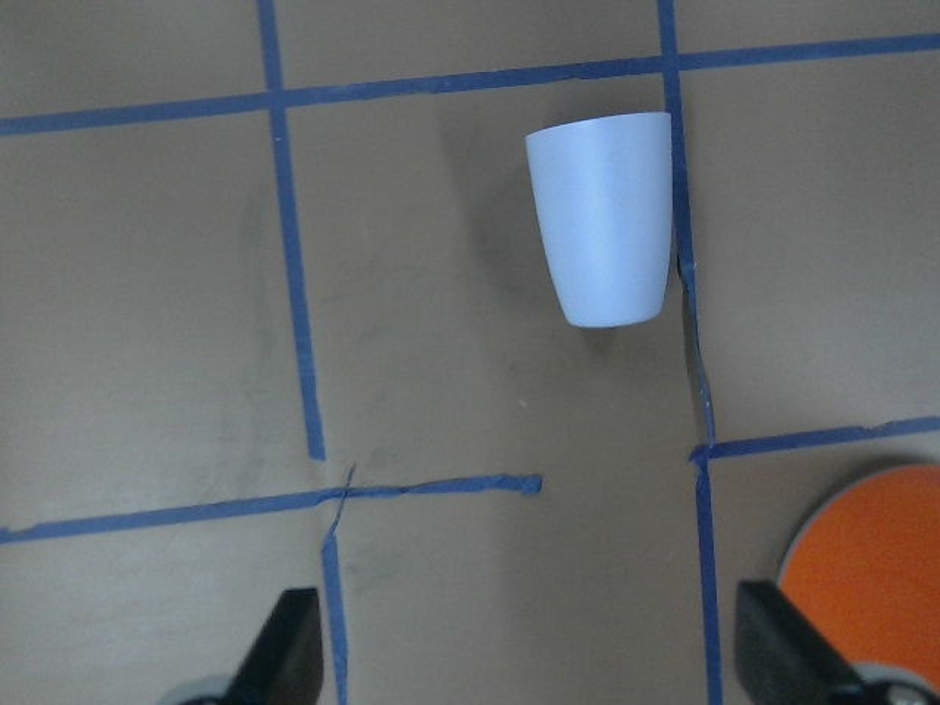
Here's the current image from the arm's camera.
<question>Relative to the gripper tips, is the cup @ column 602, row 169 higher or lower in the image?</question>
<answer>higher</answer>
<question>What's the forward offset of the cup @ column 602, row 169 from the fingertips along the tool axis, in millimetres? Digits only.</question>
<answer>198</answer>
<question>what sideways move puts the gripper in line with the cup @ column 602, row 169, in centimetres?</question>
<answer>5.2 right</answer>
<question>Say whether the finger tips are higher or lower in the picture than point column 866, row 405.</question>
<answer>lower</answer>
